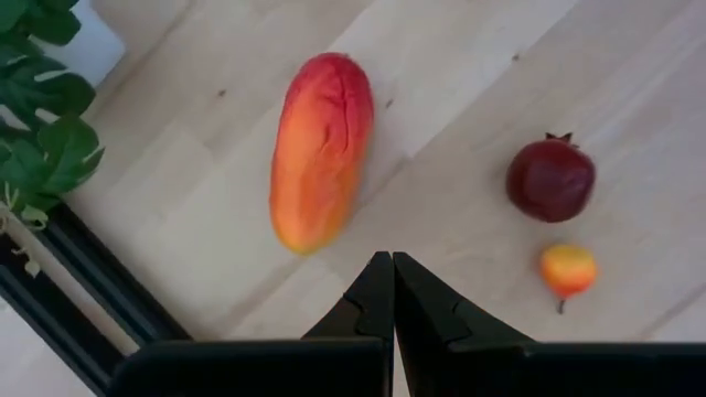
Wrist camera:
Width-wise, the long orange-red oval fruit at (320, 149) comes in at 0.05m.
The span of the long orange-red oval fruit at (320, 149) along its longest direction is 0.12m.
